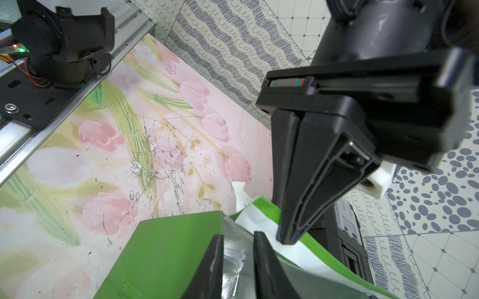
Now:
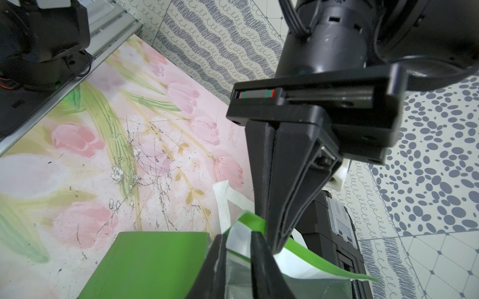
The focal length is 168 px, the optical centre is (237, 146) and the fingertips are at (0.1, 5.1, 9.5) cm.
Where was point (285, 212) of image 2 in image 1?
[302, 205]
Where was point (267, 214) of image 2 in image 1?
[283, 204]
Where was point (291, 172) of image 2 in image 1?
[311, 164]
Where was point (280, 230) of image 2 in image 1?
[296, 222]
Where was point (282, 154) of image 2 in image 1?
[303, 145]
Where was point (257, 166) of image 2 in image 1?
[278, 156]
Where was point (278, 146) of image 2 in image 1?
[301, 137]
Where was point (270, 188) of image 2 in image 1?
[289, 178]
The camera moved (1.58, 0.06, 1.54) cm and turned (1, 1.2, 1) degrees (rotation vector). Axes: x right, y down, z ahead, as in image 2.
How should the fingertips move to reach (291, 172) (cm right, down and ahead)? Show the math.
Same point in image 1: (311, 164)
Lens distortion: small
With the camera's turn undone = (311, 164) rotated by (-1, -1.2, -1) degrees = (307, 166)
Shift in x = 307 - 291 = 16 px
Pixels from centre = 307 - 237 = 70 px
Depth = (focal length * move right - pixels from centre * move ahead) / shift = (168 * 1.58 - 70 * 1.54) / 16 = (265.44 - 107.8) / 16 = 157.64 / 16 = 9.9 cm
Right of the camera = (x - centre x) * depth / focal length = (291 - 237) * 9.9 / 168 = 3.2 cm
Down from the camera = (y - centre y) * depth / focal length = (172 - 146) * 9.9 / 168 = 1.5 cm
From the fingertips = (right, down, depth) - fingertips = (3.2, 1.5, 9.9) - (0.1, 5.1, 9.5) = (3.1, -3.6, 0.4) cm
Is that point where the fingertips would close? no
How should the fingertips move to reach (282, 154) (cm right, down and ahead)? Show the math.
Same point in image 1: (303, 145)
Lens distortion: small
With the camera's turn undone = (303, 145) rotated by (-1, -1.2, -1) degrees = (299, 147)
Shift in x = 299 - 282 = 17 px
Pixels from centre = 299 - 237 = 62 px
Depth = (focal length * move right - pixels from centre * move ahead) / shift = (168 * 1.58 - 62 * 1.54) / 17 = (265.44 - 95.48) / 17 = 169.96 / 17 = 10.0 cm
Right of the camera = (x - centre x) * depth / focal length = (282 - 237) * 10.0 / 168 = 2.7 cm
Down from the camera = (y - centre y) * depth / focal length = (154 - 146) * 10.0 / 168 = 0.5 cm
From the fingertips = (right, down, depth) - fingertips = (2.7, 0.5, 10.0) - (0.1, 5.1, 9.5) = (2.6, -4.6, 0.5) cm
Is that point where the fingertips would close? no
